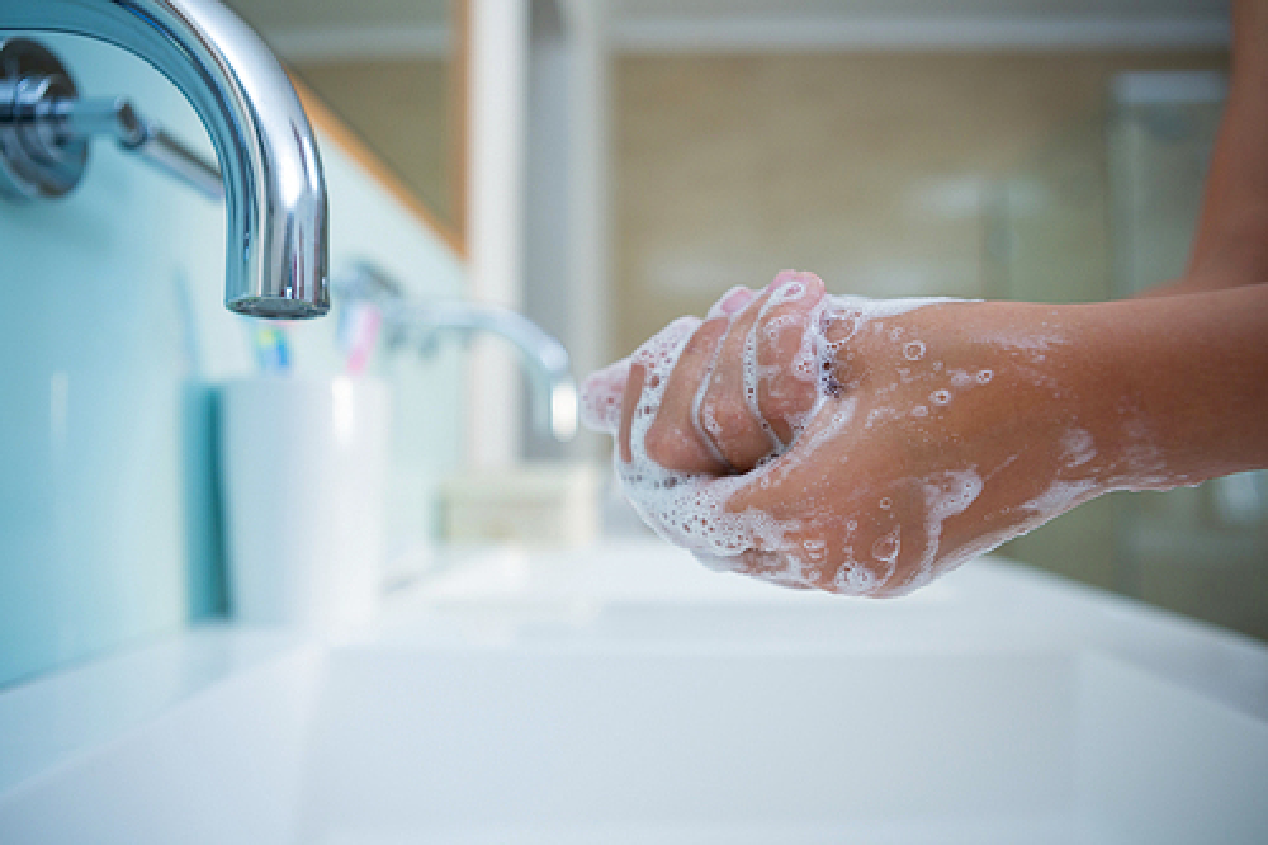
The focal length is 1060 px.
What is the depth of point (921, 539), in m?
0.27
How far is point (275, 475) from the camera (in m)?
0.43
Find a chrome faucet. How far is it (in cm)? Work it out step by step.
Pixel: (470, 323)
Edges: (343, 275), (576, 397)
Size in the image = √((576 − 343)² + (397 − 275)²) = 263 px
Physical size ≈ 15.0 cm
Depth = focal length × physical size / size in the image = 1060 × 15.0 / 263 = 60.5 cm
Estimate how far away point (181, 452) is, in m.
0.42
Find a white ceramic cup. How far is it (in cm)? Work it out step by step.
Pixel: (305, 498)
Edges: (303, 625), (305, 379)
Size in the image = √((305 − 303)² + (625 − 379)²) = 246 px
Physical size ≈ 10.2 cm
Depth = focal length × physical size / size in the image = 1060 × 10.2 / 246 = 44.0 cm
